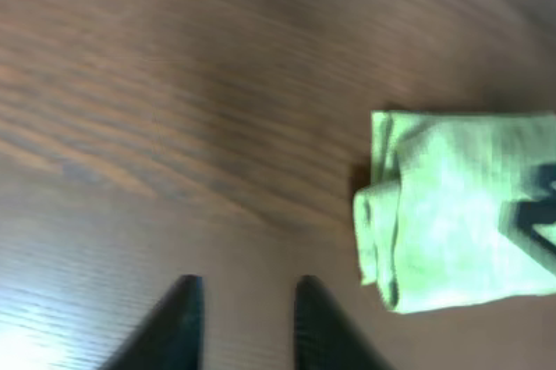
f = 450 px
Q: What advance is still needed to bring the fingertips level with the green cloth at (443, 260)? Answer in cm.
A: 15.8 centimetres.
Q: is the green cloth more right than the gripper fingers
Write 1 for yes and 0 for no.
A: 1
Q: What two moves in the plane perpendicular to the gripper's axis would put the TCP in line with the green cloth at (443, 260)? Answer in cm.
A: Right by 12.9 centimetres, then down by 12.8 centimetres.
